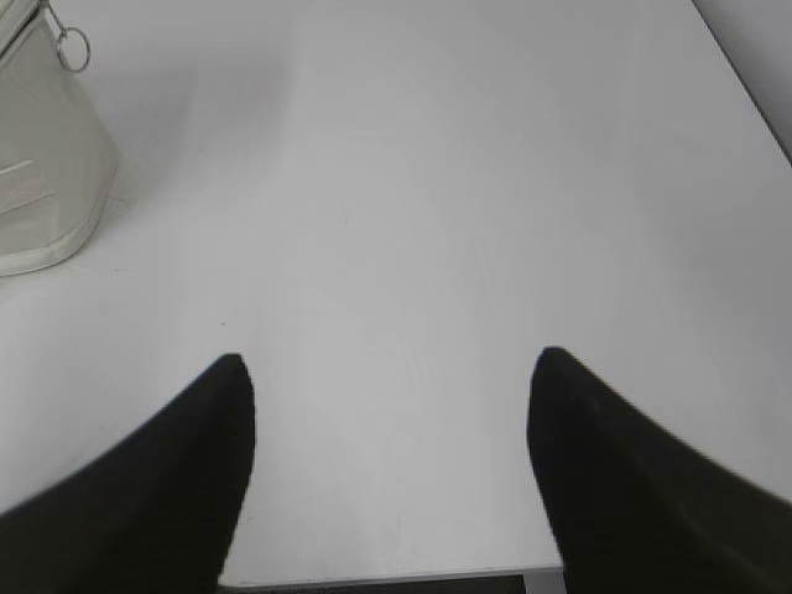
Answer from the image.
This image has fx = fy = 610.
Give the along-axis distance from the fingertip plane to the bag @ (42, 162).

30.1 cm

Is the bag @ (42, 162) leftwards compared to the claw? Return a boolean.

true

